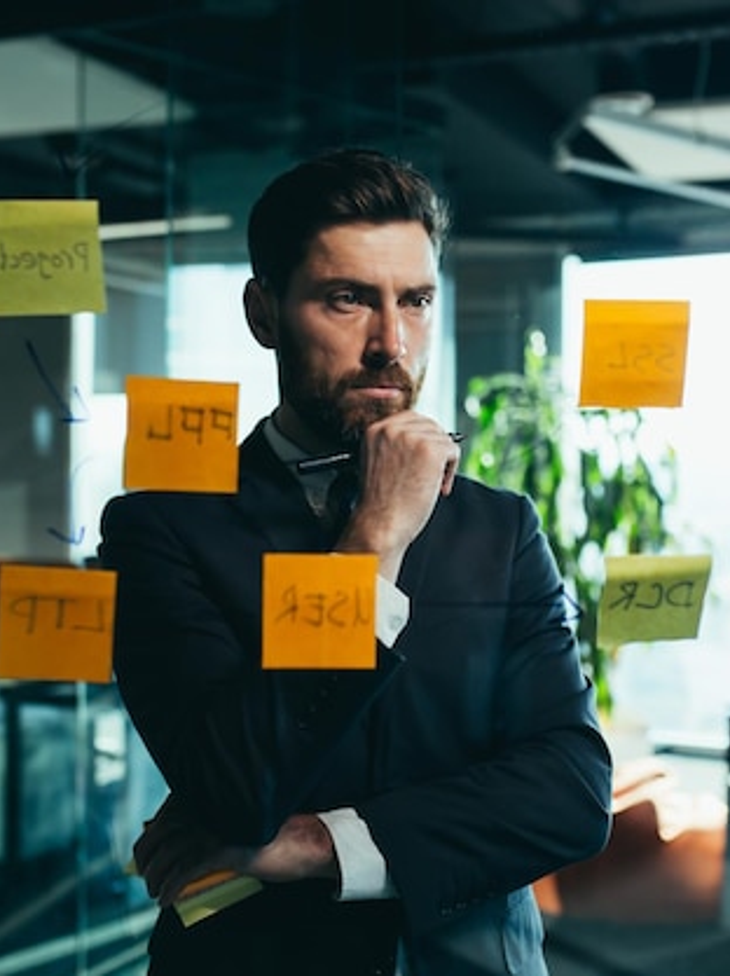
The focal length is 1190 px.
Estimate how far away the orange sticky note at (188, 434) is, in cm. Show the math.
Edges: (180, 378), (180, 492)
True size ≈ 11.8 cm
Size in the image = 492 - 378 = 114 px
Distance from the camera = focal length × true size / size in the image = 1190 × 11.8 / 114 = 123.2 cm
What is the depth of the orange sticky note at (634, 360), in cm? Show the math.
Edges: (581, 354), (687, 354)
True size ≈ 12.8 cm
Size in the image = 687 - 581 = 106 px
Distance from the camera = focal length × true size / size in the image = 1190 × 12.8 / 106 = 143.7 cm
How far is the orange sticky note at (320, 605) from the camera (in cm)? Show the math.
Edges: (320, 554), (320, 670)
True size ≈ 10.1 cm
Size in the image = 670 - 554 = 116 px
Distance from the camera = focal length × true size / size in the image = 1190 × 10.1 / 116 = 103.6 cm
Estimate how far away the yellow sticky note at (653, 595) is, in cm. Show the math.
Edges: (598, 602), (704, 602)
True size ≈ 12.9 cm
Size in the image = 704 - 598 = 106 px
Distance from the camera = focal length × true size / size in the image = 1190 × 12.9 / 106 = 144.8 cm
